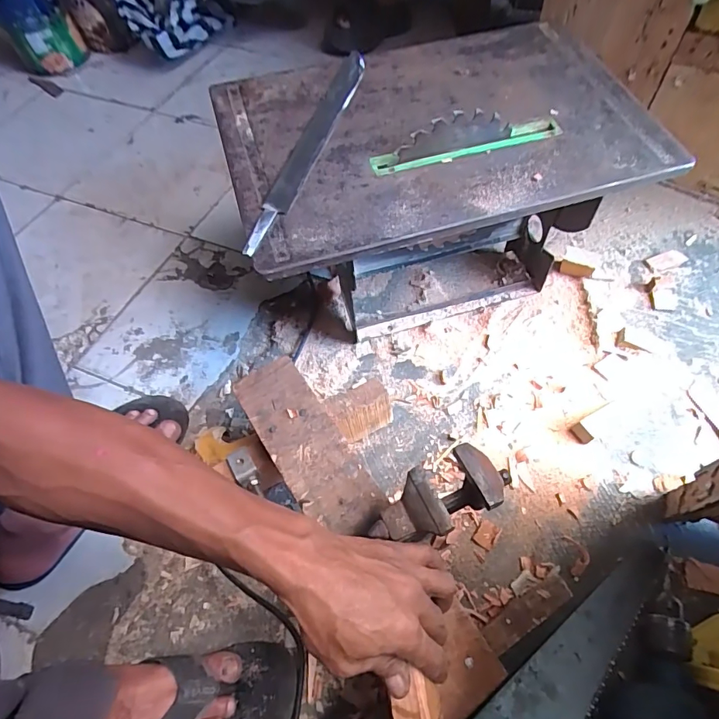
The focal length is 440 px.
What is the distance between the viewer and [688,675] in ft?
1.242

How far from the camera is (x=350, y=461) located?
18.67 inches

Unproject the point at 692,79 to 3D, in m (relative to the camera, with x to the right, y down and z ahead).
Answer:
(0.540, -0.450, 0.725)

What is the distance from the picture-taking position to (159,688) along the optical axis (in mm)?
426

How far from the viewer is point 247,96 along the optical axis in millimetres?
591

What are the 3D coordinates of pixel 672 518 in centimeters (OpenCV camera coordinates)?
(37.0, 18.9, 48.7)

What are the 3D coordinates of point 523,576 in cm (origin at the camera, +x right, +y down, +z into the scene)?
(19.1, 25.2, 48.5)

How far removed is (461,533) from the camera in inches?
20.48

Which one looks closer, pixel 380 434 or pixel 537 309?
pixel 380 434

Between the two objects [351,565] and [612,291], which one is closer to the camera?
[351,565]

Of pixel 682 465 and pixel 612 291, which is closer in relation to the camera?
pixel 682 465

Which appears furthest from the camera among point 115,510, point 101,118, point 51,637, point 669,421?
point 101,118

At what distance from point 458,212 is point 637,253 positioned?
0.452 metres

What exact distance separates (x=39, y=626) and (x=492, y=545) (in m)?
0.533

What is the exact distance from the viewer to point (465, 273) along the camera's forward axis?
75.2cm

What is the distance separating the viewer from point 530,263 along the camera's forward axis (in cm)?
72.3

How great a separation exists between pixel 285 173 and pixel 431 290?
31.0 cm

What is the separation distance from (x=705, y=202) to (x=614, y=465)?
1.903 feet

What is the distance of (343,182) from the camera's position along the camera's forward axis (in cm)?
51.1

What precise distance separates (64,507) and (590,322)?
0.675 m

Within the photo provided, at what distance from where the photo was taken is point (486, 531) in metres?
0.518

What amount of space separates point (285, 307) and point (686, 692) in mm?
681

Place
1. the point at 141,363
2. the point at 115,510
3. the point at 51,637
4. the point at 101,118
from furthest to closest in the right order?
the point at 101,118 → the point at 141,363 → the point at 51,637 → the point at 115,510
